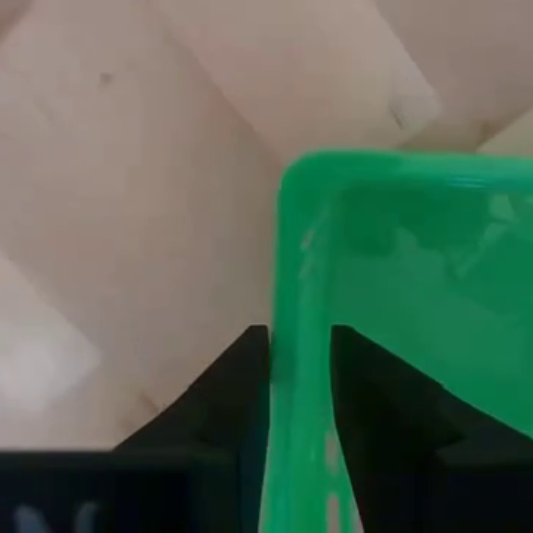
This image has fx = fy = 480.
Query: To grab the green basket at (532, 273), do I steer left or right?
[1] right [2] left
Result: 1
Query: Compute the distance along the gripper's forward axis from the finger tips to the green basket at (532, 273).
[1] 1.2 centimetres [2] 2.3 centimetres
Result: 2
